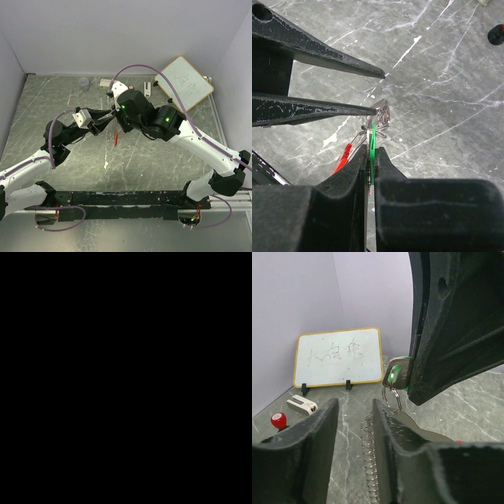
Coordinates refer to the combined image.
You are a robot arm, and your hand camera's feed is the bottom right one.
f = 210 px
the white box near (302, 404) or the red-and-black knob near (277, 420) farther away - The white box.
farther from lens, the surface at (422, 272) or the surface at (355, 368) - The surface at (355, 368).
sensor-to-surface at (308, 411) distance - 56cm.
the surface at (388, 312) distance from viewpoint - 79cm.
lens-to-surface at (427, 312) distance - 11cm.
the surface at (256, 367) z-depth - 60cm.
